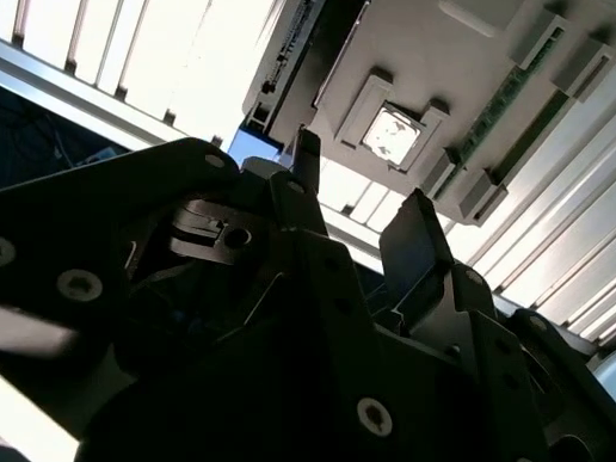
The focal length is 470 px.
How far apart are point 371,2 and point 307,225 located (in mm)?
247

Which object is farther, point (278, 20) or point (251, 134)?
point (278, 20)

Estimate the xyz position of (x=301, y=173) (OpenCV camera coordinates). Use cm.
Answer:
(-0.2, -1.6, 13.1)

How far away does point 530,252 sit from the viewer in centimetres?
40.2

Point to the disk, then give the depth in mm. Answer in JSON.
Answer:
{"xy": [316, 36], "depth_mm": 175}

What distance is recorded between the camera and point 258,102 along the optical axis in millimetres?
192

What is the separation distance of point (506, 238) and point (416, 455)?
1.191ft

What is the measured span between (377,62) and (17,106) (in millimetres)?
1290

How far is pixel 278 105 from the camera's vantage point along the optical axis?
0.628ft

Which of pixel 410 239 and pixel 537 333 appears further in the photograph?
pixel 410 239

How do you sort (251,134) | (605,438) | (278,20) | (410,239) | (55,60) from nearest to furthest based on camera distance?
(605,438), (410,239), (251,134), (278,20), (55,60)

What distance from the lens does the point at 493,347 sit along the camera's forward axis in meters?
0.09

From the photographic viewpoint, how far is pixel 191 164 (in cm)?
10.6

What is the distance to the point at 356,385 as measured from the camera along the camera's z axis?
0.07 meters

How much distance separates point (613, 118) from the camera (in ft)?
1.09

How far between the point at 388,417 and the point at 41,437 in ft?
0.15

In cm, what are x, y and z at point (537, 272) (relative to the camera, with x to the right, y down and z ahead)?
(20.3, 3.7, 41.2)

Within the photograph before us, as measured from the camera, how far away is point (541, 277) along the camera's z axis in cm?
41.5
